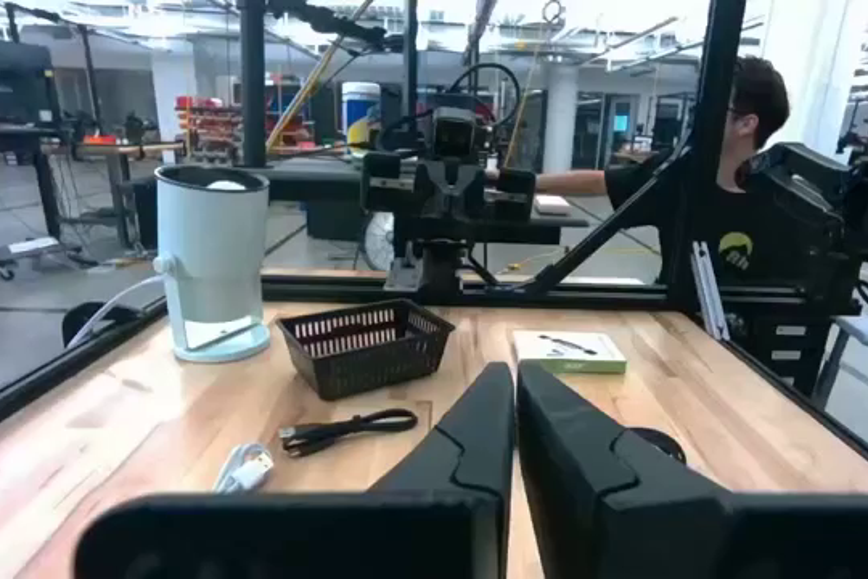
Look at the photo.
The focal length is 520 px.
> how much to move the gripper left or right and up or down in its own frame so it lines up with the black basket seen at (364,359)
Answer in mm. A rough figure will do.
99 mm to the left / 147 mm down
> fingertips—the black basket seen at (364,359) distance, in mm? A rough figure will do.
347 mm
